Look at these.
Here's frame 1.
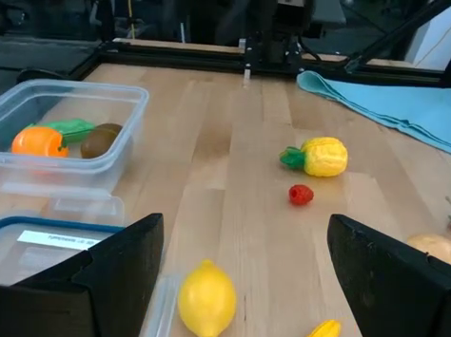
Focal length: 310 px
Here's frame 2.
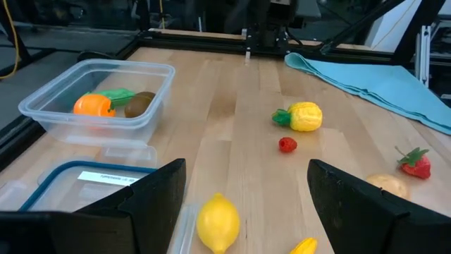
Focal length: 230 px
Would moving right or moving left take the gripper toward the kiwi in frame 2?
left
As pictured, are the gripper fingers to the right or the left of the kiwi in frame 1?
right
